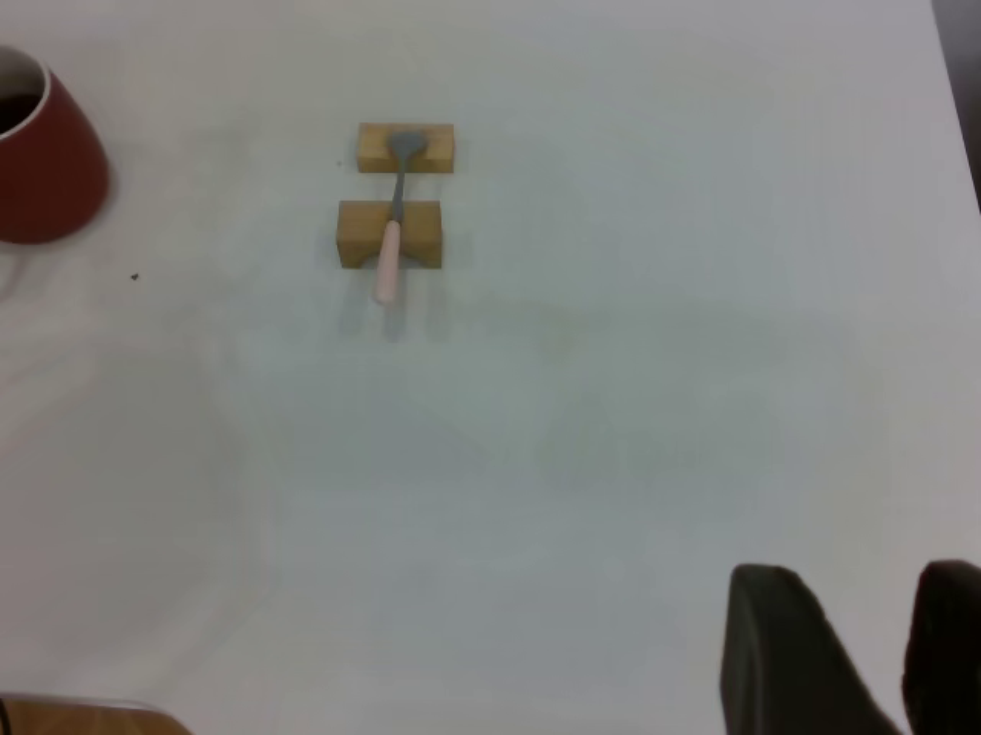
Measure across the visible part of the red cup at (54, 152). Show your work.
Actual size: about 9.9 cm
Endpoints: (54, 75), (54, 239)
Size in the image = 239 - 75 = 164 px
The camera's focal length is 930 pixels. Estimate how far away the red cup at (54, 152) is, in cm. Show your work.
Depth = focal length * actual size / size in the image = 930 * 9.9 / 164 = 56.1 cm
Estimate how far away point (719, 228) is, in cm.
60.8
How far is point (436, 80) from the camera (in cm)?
66.6
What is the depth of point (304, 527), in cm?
50.1
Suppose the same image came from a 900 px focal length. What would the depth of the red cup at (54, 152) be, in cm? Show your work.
Depth = focal length * actual size / size in the image = 900 * 9.9 / 164 = 54.3 cm
